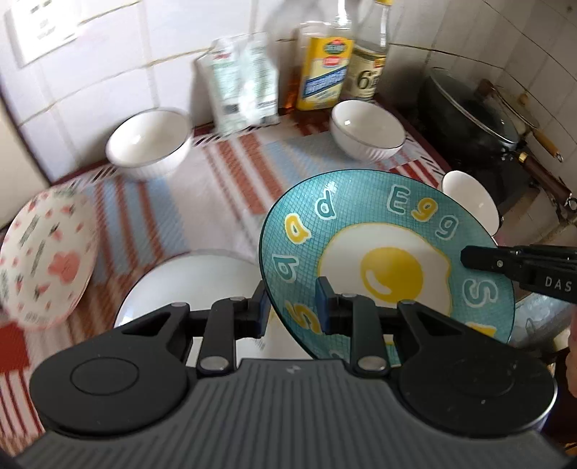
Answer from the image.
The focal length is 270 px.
**Tell me the distance between the camera and the spot at [304, 276]. (in m)**
0.169

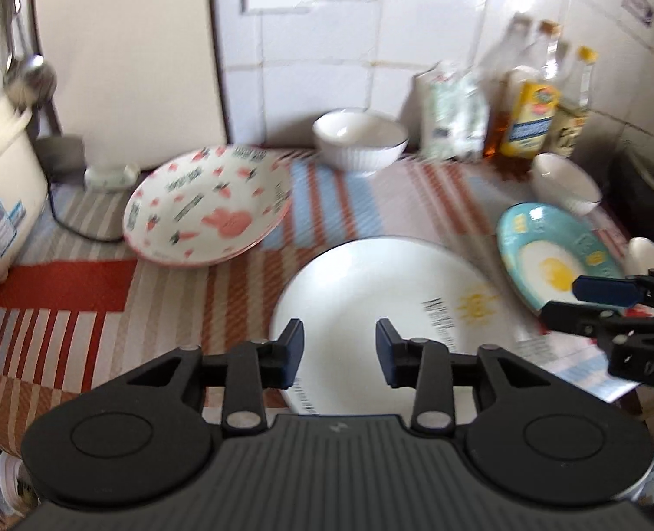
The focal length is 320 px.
**Tell me the distance between the camera and the spot at [153, 329]. (in m)**
0.269

